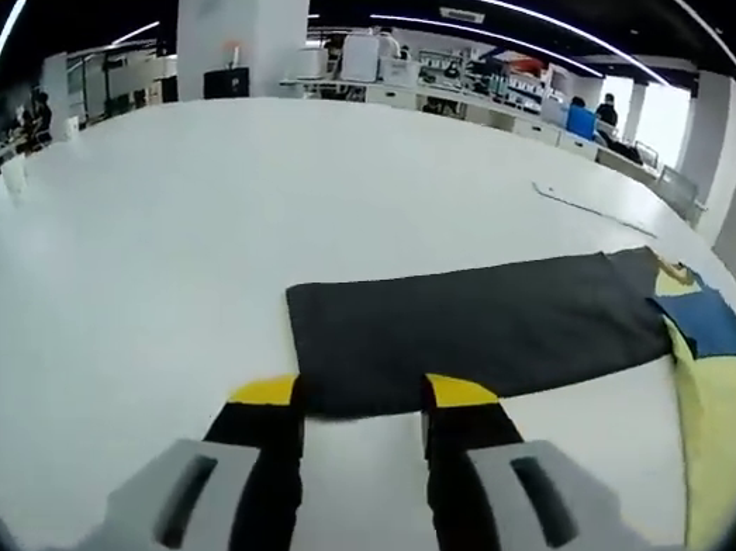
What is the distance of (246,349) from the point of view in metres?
0.153

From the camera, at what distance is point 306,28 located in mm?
2186

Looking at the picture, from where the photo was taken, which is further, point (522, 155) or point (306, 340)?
point (522, 155)

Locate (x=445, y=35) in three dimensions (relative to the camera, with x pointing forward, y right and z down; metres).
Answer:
(4.724, 1.743, -5.140)

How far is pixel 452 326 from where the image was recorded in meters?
0.182

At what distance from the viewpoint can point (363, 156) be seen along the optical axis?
432 mm

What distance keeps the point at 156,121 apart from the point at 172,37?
2.144m

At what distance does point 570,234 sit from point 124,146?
88.0 centimetres

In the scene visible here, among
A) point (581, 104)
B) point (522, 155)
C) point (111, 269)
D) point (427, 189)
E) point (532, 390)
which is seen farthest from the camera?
point (581, 104)

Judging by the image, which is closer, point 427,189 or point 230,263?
point 230,263

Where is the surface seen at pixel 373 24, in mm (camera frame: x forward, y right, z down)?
(4786, 171, -5459)

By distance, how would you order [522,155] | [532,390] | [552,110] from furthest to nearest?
[552,110], [522,155], [532,390]

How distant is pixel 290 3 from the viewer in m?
1.779

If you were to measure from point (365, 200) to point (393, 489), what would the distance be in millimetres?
270

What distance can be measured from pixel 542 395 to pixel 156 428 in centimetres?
20.8

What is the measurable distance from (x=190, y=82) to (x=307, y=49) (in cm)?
111.0

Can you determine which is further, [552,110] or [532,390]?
[552,110]

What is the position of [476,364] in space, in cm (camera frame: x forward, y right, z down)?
(16.0, 6.3, 5.3)

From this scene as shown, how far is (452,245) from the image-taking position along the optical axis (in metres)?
0.257

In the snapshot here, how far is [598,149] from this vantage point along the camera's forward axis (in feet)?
5.884

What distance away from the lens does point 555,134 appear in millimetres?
1819

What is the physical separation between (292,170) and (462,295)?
0.274 m

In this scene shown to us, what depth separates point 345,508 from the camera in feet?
0.313
